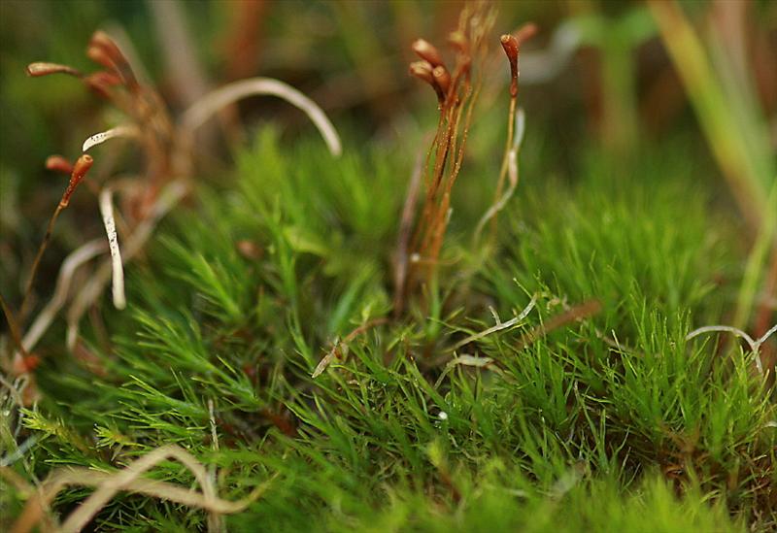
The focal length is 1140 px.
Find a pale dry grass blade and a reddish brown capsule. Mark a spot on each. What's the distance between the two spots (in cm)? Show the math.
Pale dry grass blade: at (129, 253), depth ≈ 6.6 cm
Reddish brown capsule: at (513, 60), depth ≈ 5.7 cm
Difference in the image plane ≈ 2.3 cm
Depth difference = 6.6 - 5.7 = 0.9 cm
Distance = √(difference in the image plane² + depth difference²) = √(2.3² + 0.9²) = 2.5 cm
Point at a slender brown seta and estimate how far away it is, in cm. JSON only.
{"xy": [62, 204], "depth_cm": 5.8}
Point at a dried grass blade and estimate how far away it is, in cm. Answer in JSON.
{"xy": [261, 89], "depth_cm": 6.8}
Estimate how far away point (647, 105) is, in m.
0.085
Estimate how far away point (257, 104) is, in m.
0.083
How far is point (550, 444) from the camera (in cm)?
5.7
